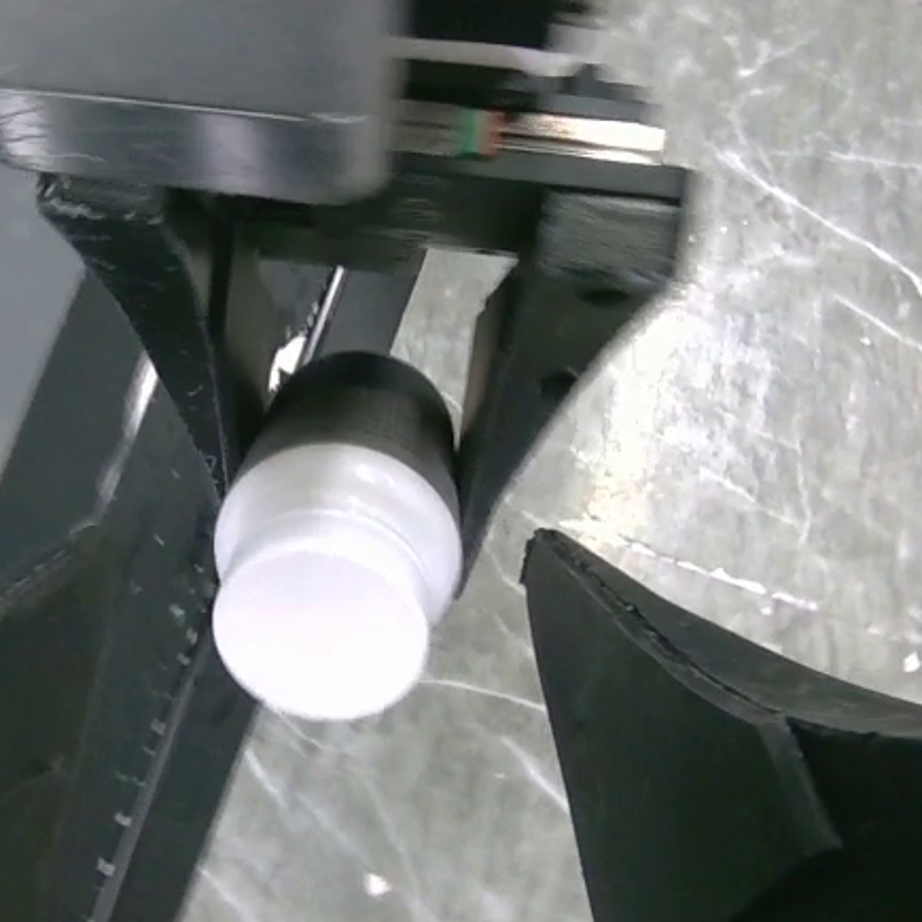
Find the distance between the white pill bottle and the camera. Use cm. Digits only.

14.9

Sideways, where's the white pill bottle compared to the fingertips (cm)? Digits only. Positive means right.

+0.4

